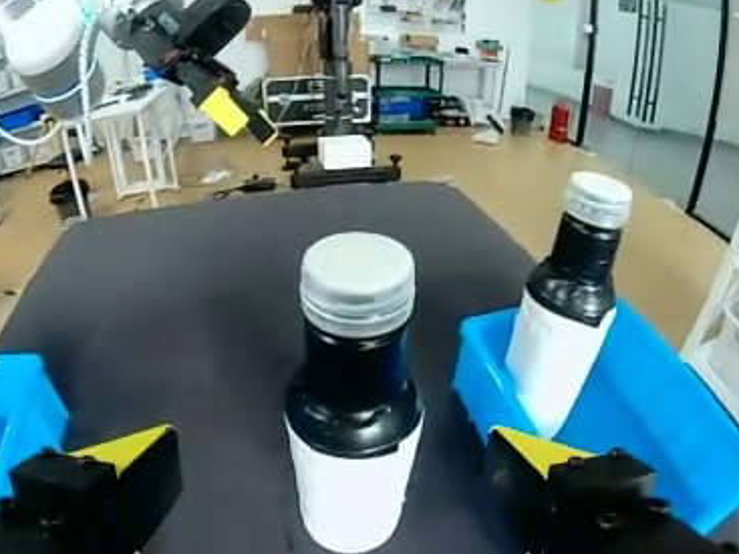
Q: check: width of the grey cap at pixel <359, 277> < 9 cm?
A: Yes
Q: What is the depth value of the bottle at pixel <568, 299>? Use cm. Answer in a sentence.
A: The bottle at pixel <568, 299> appears at a camera distance of 23 cm.
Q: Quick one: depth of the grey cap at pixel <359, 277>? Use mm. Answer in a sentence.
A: The range from the camera to the grey cap at pixel <359, 277> is 137 mm.
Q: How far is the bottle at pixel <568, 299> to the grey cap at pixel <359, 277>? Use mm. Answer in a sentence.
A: The distance separating the bottle at pixel <568, 299> and the grey cap at pixel <359, 277> is roughly 156 mm.
